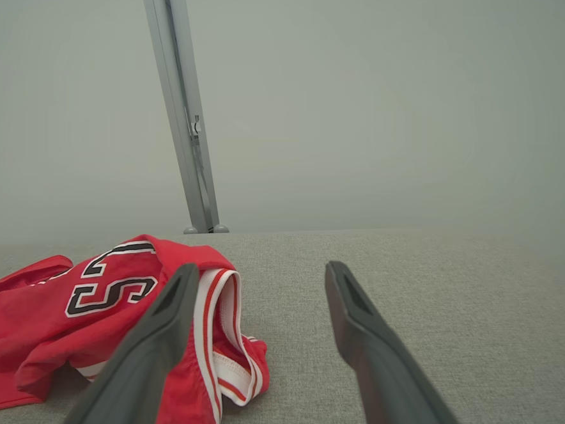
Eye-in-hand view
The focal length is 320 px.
[request] Say which is nearer to the lens: the surface at [530, 289] or the garment @ [59, 321].
[reply] The garment @ [59, 321]
[request] How much greater is the camera distance to the surface at [319, 203] than to the surface at [9, 391]?
[reply] Around 0.535 m
[request] What's the distance between the garment @ [59, 321] and the surface at [530, 289]?
[reply] Around 0.446 m
[request] The surface at [168, 26] is how far from the camera?
[reply] Around 0.616 m
